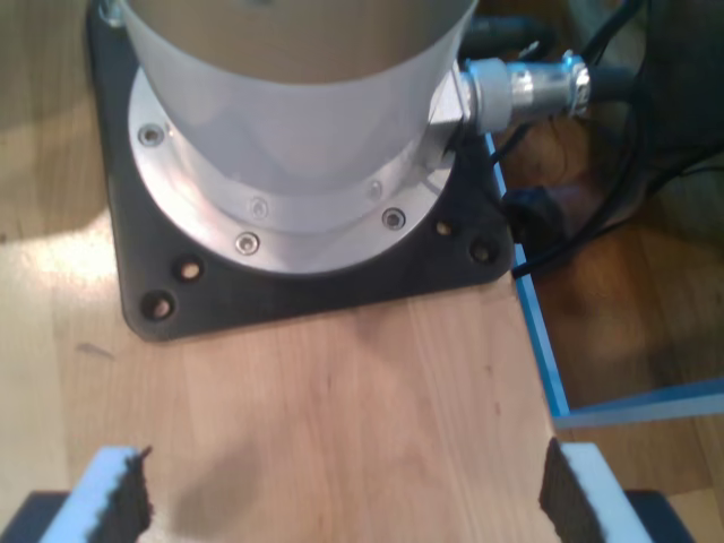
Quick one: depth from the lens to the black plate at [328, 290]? 260 mm.
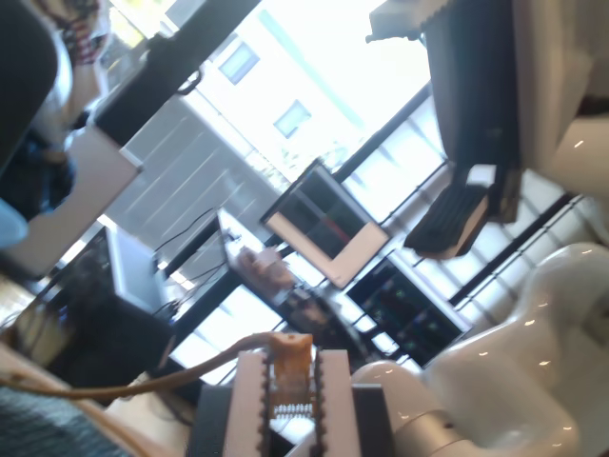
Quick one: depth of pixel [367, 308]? 2489 mm.
